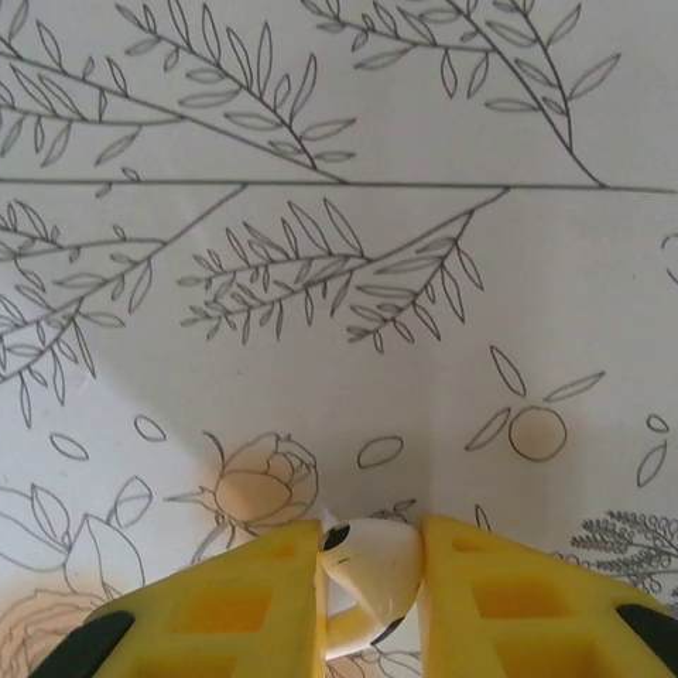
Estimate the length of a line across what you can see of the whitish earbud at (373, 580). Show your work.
Real size ~ 1.9 cm
Opposite edges: (369, 518), (377, 642)
Size in pixels = sqrt((377 - 369)**2 + (642 - 518)**2) = 124 px
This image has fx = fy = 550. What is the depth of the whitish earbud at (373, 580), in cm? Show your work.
Depth = focal length * real size / size in pixels = 550 * 1.9 / 124 = 8.4 cm
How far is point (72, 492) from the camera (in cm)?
9.8
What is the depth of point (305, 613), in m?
0.06
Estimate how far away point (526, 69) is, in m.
0.08
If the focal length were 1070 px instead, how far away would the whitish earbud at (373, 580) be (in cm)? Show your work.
Depth = focal length * real size / size in pixels = 1070 * 1.9 / 124 = 16.4 cm
